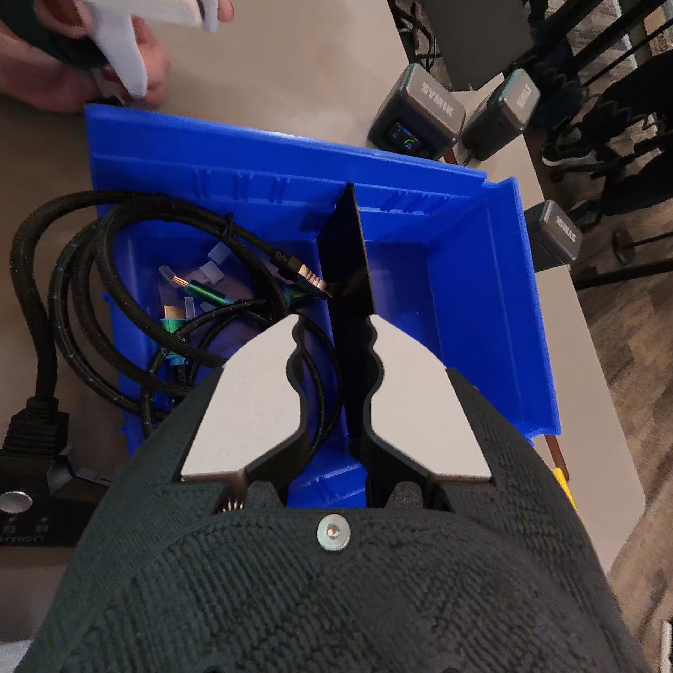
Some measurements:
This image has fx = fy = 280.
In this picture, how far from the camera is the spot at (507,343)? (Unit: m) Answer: ~0.248 m
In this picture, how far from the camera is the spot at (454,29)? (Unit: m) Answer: ~0.375 m
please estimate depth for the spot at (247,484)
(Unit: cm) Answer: ~6.4 cm
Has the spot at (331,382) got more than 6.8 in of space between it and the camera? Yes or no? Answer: Yes
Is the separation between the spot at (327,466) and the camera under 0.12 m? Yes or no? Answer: No
